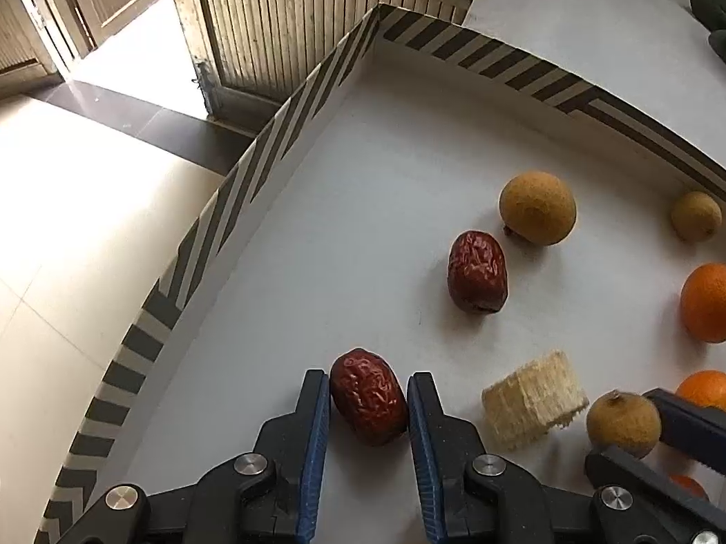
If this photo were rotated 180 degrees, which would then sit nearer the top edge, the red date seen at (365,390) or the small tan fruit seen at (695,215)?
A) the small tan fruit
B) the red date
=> B
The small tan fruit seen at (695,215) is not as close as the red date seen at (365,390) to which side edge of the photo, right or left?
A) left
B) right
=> A
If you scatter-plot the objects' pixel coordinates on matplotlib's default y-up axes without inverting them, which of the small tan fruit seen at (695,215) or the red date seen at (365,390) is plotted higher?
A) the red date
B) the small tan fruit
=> A
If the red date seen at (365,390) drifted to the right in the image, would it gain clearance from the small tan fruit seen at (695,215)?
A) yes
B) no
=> B
